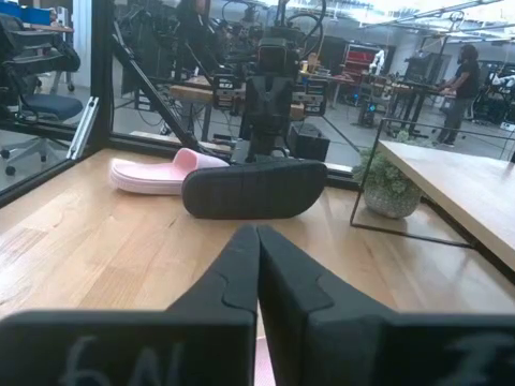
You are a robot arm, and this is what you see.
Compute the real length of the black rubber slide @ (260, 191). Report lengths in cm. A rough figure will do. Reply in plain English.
In the real world, the longest dimension of the black rubber slide @ (260, 191) is about 22 centimeters.

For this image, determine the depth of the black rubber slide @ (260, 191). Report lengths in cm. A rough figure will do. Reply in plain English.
By my estimate, the black rubber slide @ (260, 191) is 52 centimeters from the camera.

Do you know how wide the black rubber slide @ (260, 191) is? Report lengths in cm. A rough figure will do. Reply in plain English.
Edge to edge, the black rubber slide @ (260, 191) spans 9 centimeters.

